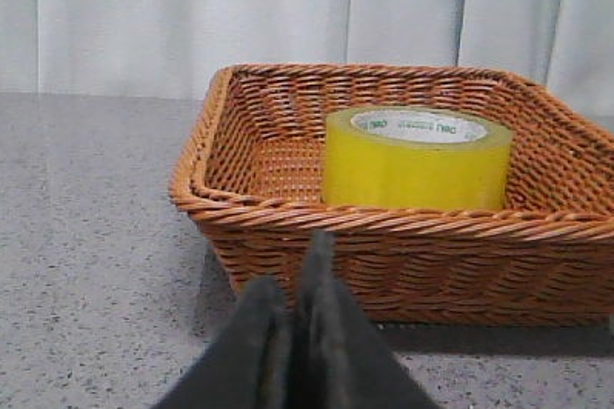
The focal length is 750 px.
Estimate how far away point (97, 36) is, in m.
0.78
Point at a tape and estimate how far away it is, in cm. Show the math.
Position in the image: (416, 157)
Opposite edges: (323, 154), (510, 162)
Apparent size = √((510 - 323)² + (162 - 154)²) = 187 px
Real size ≈ 10.8 cm
Depth = focal length · real size / apparent size = 750 · 10.8 / 187 = 43.3 cm
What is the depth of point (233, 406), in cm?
7.6
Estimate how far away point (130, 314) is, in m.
0.35
